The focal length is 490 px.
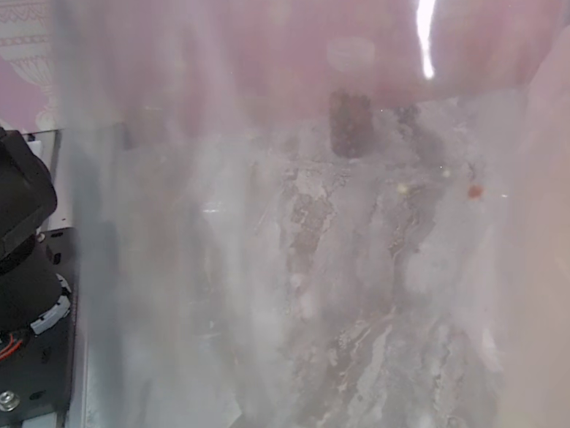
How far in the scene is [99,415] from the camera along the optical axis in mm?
383

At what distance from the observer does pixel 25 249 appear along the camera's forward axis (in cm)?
41.8

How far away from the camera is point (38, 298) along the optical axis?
431 mm

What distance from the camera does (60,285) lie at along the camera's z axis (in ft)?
1.514

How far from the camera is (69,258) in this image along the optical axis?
0.511 m

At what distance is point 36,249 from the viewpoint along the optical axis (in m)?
0.431

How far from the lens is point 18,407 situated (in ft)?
1.271

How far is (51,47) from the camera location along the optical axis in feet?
2.178

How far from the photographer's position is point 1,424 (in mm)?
384
